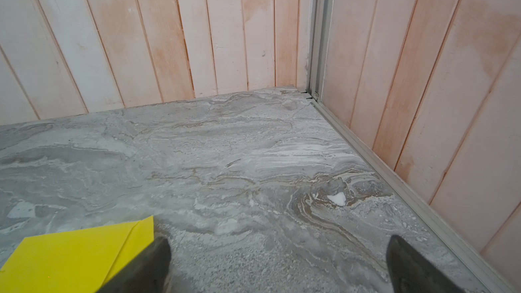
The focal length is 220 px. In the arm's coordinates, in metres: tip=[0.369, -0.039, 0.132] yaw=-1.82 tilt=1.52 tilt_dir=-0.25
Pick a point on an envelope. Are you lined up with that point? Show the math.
Envelope: pixel (60, 267)
Going straight down, the gripper lands: below the picture
Error right in the picture ~ -0.196 m
Error up in the picture ~ 0.057 m
Picture right, in the arm's axes = (cos(yaw), sin(yaw)) = (cos(-1.82), sin(-1.82)) = (-0.247, -0.969)
Picture up, in the arm's axes = (-sin(yaw), cos(yaw)) = (0.969, -0.247)
Move = error right * picture right + error up * picture up = -0.196 * (-0.247, -0.969) + 0.057 * (0.969, -0.247) = (0.104, 0.176) m
Target = tip + move = (0.369, -0.039) + (0.104, 0.176) = (0.473, 0.137) m
Length of the move = sqrt(0.104**2 + 0.176**2) = 0.204 m
Lined up (within 0.02 m)? 0.204 >= 0.02, so no
